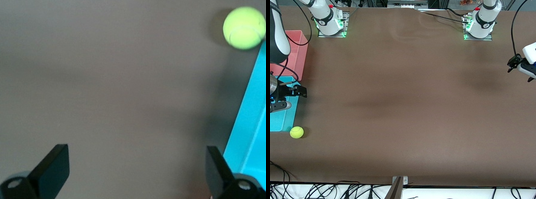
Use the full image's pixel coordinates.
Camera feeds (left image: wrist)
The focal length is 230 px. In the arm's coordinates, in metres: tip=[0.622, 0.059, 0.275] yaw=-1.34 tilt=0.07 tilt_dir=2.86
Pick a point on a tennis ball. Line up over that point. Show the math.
Tennis ball: pixel (243, 27)
Where the gripper would land: (152, 72)
Offset right in the picture ≈ 0.144 m
Offset up in the picture ≈ 0.082 m
Picture right, in the arm's axes = (cos(yaw), sin(yaw)) = (cos(-1.34), sin(-1.34)) = (0.229, -0.973)
Picture up, in the arm's axes = (-sin(yaw), cos(yaw)) = (0.973, 0.229)
Move = offset right × picture right + offset up × picture up = 0.144 × (0.229, -0.973) + 0.082 × (0.973, 0.229) = (0.113, -0.121) m
New position = tip + move = (0.622, 0.059) + (0.113, -0.121) = (0.735, -0.062) m
Distance to move = √(0.113² + (-0.121)²) = 0.166 m
Lined up before moving (within 0.02 m)? 0.166 ≥ 0.02, so no
